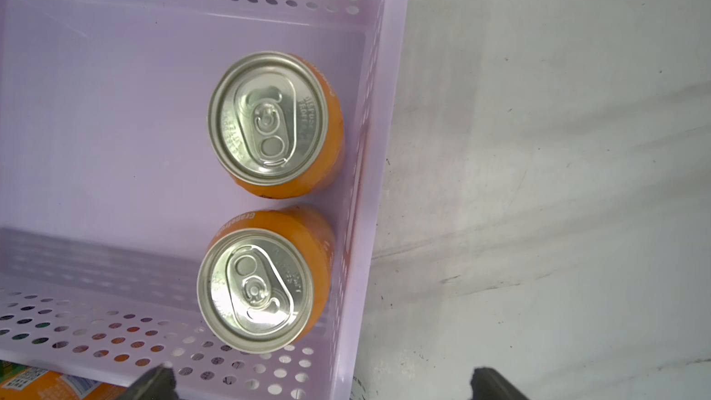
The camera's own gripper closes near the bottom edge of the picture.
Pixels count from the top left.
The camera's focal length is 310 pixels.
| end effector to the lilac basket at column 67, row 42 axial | 224 millimetres |
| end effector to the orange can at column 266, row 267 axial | 51 millimetres |
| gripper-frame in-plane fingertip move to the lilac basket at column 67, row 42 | 217 millimetres left, then 90 millimetres up |
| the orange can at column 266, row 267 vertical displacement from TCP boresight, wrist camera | 4 millimetres up |
